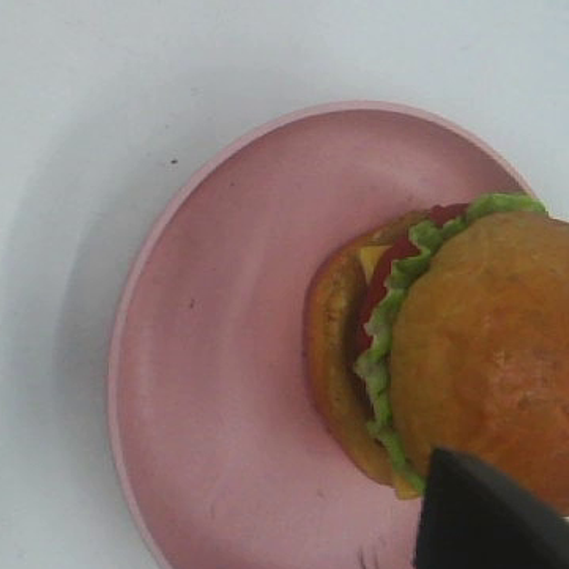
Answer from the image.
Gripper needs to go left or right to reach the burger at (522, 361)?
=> Right.
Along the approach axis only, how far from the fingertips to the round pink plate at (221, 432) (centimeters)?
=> 15.6 cm from the fingertips.
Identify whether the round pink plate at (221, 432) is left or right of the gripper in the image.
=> Going by the photo, right.
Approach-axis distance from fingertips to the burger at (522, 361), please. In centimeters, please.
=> Looks like 10.7 cm.
